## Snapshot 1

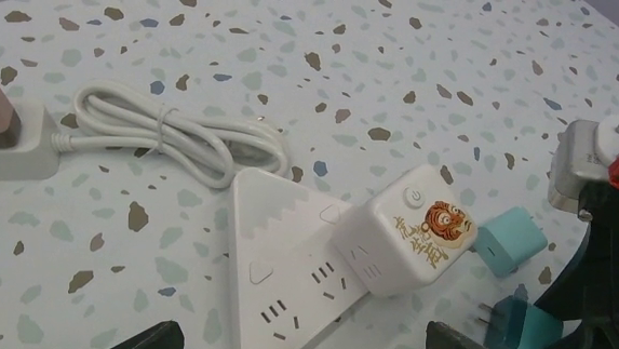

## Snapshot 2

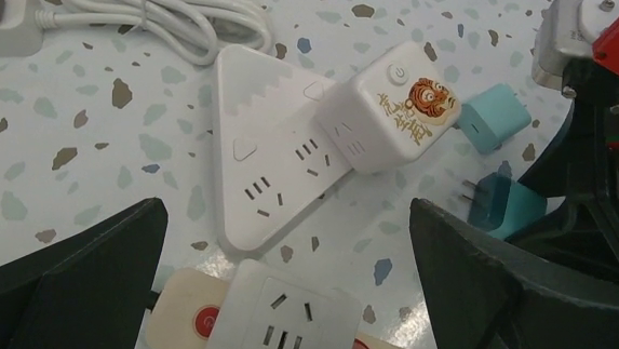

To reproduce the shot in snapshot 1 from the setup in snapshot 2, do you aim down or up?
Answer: up
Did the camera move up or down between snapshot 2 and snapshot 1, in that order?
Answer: up
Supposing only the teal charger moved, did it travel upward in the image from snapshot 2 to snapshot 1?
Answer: no
